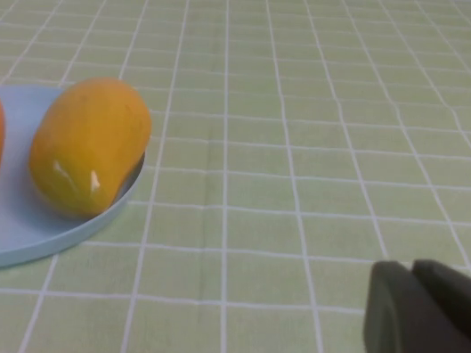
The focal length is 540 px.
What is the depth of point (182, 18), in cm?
61.8
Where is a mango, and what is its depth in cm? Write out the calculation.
Pixel: (91, 137)
Opposite edges: (43, 117), (130, 171)
Size in the image = √((130 - 43)² + (171 - 117)²) = 102 px
Real size ≈ 6.6 cm
Distance from the camera = focal length × real size / size in the image = 540 × 6.6 / 102 = 34.9 cm
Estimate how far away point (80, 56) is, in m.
0.524
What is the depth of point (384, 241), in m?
0.341
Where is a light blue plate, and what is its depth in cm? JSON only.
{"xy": [12, 230], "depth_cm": 32.6}
